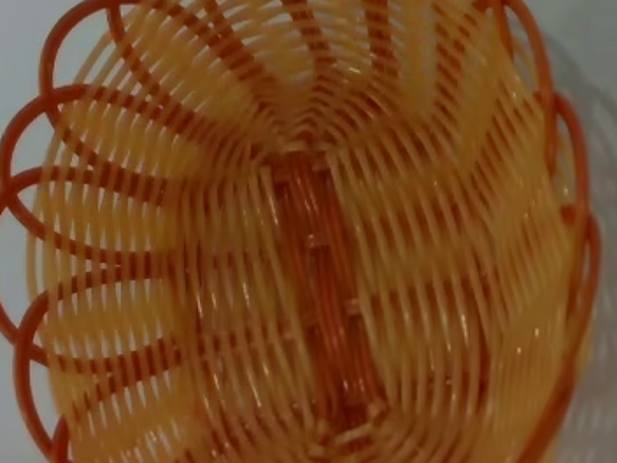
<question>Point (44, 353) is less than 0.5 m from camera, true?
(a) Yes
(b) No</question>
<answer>(a) Yes</answer>
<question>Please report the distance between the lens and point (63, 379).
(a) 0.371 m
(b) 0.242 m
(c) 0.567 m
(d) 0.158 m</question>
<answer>(b) 0.242 m</answer>
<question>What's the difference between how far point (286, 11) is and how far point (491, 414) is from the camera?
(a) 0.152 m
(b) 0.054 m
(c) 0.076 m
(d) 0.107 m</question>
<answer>(b) 0.054 m</answer>
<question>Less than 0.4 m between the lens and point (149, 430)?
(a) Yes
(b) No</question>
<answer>(a) Yes</answer>
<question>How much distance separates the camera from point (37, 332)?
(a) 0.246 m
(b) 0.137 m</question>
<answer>(a) 0.246 m</answer>
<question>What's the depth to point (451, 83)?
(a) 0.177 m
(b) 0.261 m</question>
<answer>(b) 0.261 m</answer>
